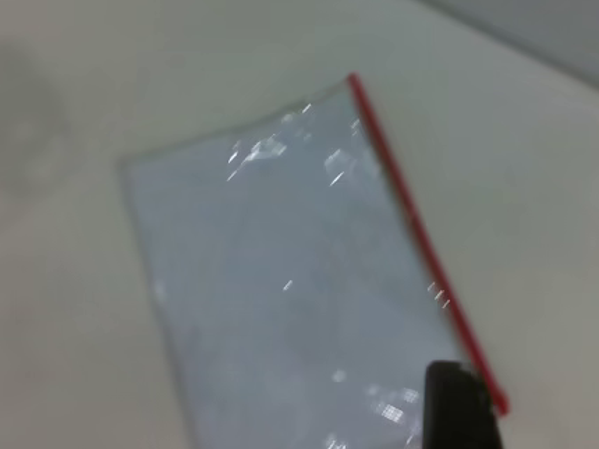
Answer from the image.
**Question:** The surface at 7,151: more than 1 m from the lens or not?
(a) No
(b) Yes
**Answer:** (a) No

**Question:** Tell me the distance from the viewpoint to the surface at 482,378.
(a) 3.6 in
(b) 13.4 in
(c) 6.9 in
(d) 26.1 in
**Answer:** (d) 26.1 in

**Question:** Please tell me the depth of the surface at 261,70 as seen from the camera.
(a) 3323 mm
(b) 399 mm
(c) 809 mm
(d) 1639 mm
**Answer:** (c) 809 mm

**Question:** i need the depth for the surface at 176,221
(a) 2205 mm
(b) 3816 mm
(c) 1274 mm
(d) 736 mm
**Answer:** (d) 736 mm

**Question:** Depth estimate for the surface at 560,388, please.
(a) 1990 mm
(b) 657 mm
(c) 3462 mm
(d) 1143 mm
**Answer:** (b) 657 mm

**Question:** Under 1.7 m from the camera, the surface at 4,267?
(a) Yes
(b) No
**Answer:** (a) Yes

